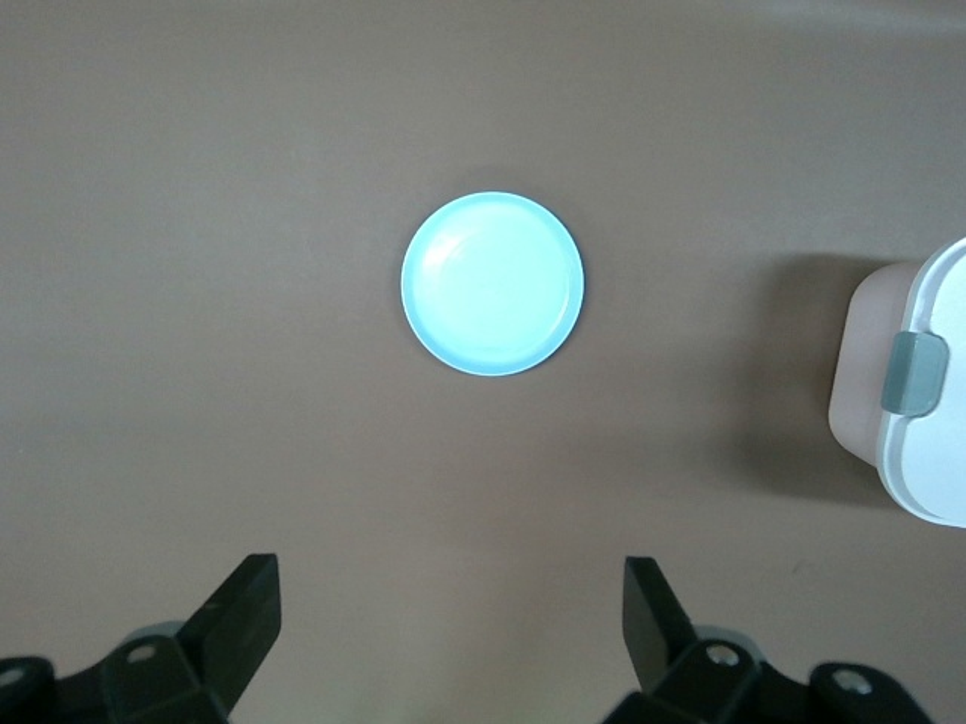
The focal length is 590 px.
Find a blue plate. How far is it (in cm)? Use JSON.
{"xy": [492, 284], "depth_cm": 60.4}
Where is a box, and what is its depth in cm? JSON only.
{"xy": [924, 395], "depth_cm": 44.9}
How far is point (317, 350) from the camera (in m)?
0.631
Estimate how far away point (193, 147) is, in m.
0.609
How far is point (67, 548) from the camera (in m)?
0.676
